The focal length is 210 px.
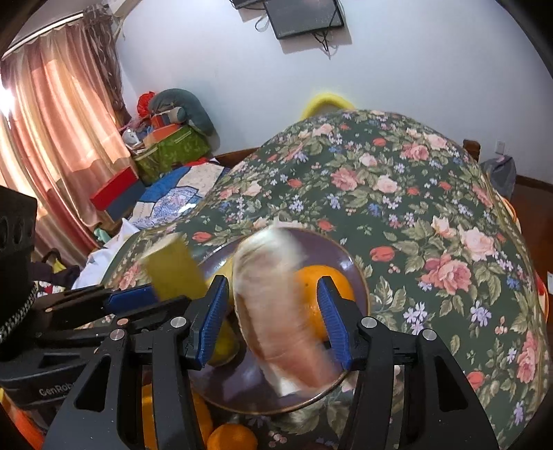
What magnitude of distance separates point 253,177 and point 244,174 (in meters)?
0.069

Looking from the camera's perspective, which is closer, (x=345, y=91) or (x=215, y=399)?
(x=215, y=399)

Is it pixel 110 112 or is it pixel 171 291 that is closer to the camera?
pixel 171 291

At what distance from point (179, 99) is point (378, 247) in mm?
1612

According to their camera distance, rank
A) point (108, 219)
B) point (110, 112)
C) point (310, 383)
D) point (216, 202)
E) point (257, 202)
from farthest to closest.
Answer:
point (110, 112) > point (108, 219) > point (216, 202) > point (257, 202) > point (310, 383)

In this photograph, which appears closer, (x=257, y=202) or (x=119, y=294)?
(x=119, y=294)

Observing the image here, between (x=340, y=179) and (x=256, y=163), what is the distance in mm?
261

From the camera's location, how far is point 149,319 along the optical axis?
3.77 inches

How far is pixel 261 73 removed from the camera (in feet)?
3.583

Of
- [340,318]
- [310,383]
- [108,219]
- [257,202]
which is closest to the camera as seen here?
[340,318]

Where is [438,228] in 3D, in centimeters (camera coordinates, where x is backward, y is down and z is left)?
(-20.0, -0.2, -20.2)

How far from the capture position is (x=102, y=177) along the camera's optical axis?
1.284 meters

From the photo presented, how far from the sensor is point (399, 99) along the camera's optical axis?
897mm

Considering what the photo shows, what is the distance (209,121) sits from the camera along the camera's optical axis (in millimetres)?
1404

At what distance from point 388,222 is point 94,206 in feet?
4.073

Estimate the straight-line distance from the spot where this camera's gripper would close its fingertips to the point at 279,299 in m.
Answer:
0.017

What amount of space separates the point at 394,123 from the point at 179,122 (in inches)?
57.43

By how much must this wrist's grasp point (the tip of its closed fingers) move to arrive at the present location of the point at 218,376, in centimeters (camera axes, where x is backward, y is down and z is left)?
(-1.8, 8.8, 4.5)

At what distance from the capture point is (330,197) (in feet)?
0.998

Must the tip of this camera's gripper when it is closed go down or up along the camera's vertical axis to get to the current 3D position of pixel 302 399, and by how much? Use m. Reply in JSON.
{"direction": "down", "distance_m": 0.080}

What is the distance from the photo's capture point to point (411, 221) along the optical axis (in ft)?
0.736

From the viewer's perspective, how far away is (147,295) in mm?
134

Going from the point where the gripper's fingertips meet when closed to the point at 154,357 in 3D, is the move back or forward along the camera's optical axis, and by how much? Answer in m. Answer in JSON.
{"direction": "back", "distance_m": 0.074}

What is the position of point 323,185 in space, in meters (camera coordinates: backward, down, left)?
(-0.324, -0.070, -0.083)

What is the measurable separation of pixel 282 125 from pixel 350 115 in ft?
3.269

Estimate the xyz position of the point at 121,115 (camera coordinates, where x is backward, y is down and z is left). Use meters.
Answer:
(-1.398, -1.039, 1.359)

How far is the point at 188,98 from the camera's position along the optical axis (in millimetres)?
1259
